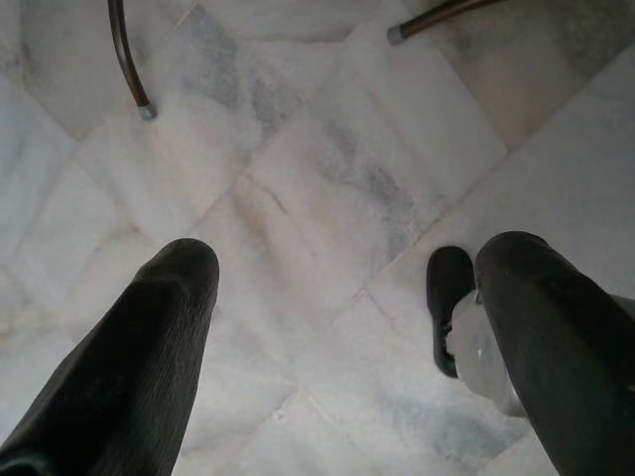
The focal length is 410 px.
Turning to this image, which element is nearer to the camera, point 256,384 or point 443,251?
point 443,251

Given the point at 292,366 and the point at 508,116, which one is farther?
the point at 292,366

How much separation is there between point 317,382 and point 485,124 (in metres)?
0.462

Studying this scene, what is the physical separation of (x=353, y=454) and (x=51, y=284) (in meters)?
0.591

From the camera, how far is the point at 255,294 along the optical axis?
0.644m

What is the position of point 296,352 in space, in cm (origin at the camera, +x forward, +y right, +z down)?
(63.4, -3.8, 18.0)

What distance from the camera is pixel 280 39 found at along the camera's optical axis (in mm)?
635

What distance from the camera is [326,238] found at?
62.5 cm

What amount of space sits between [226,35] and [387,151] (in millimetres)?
321

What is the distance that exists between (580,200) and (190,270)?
24.57 inches

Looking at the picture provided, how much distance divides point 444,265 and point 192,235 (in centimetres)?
39.6

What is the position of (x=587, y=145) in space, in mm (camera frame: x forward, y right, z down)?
(565, 377, -130)

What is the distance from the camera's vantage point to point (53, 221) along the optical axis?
70.8 cm

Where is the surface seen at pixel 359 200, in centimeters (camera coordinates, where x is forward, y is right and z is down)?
(61.6, 6.0, -5.6)

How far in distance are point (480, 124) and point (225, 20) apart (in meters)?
0.433

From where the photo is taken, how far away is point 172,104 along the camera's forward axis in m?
0.664

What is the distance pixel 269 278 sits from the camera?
640 millimetres

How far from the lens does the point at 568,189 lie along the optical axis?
1.865 feet

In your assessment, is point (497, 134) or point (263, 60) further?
point (263, 60)

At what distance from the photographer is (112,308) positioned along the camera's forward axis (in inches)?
2.82

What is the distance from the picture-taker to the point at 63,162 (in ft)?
2.307
